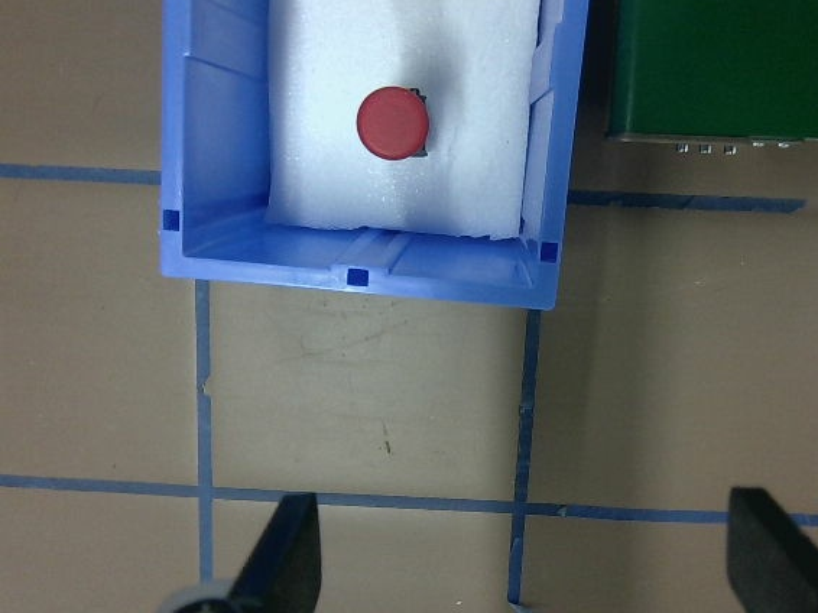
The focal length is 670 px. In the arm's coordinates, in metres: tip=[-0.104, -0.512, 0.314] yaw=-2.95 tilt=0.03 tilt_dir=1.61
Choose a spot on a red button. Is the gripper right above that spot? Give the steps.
Red button: pixel (393, 125)
Going straight down, the gripper lands at: (488, 285)
Error right in the picture ≈ -0.052 m
Error up in the picture ≈ 0.106 m
Picture right, in the arm's axes = (cos(yaw), sin(yaw)) = (cos(-2.95), sin(-2.95)) = (-0.982, -0.190)
Picture up, in the arm's axes = (-sin(yaw), cos(yaw)) = (0.190, -0.982)
Move = error right × picture right + error up × picture up = -0.052 × (-0.982, -0.190) + 0.106 × (0.190, -0.982) = (0.071, -0.094) m
Goal = tip + move = (-0.104, -0.512) + (0.071, -0.094) = (-0.033, -0.606) m
Distance to move = √(0.071² + (-0.094)²) = 0.118 m
Lined up (within 0.02 m)? 0.118 ≥ 0.02, so no
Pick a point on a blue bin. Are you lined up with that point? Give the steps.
Blue bin: pixel (217, 237)
Going straight down, the gripper lands at: (488, 285)
Error right in the picture ≈ -0.153 m
Error up in the picture ≈ 0.047 m
Picture right, in the arm's axes = (cos(yaw), sin(yaw)) = (cos(-2.95), sin(-2.95)) = (-0.982, -0.190)
Picture up, in the arm's axes = (-sin(yaw), cos(yaw)) = (0.190, -0.982)
Move = error right × picture right + error up × picture up = -0.153 × (-0.982, -0.190) + 0.047 × (0.190, -0.982) = (0.159, -0.017) m
Goal = tip + move = (-0.104, -0.512) + (0.159, -0.017) = (0.055, -0.529) m
Distance to move = √(0.159² + (-0.017)²) = 0.160 m
Lined up (within 0.02 m)? 0.160 ≥ 0.02, so no
